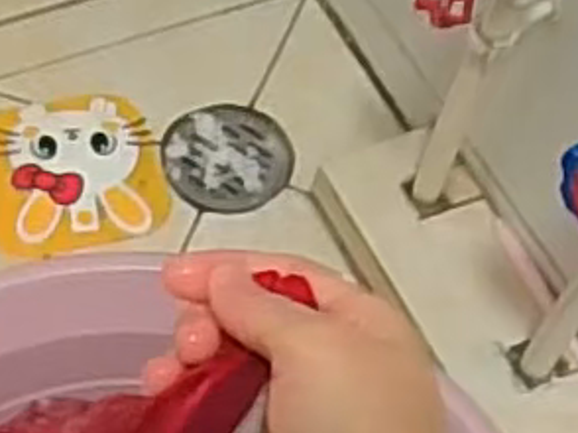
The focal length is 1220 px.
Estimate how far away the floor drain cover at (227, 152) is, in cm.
97.9
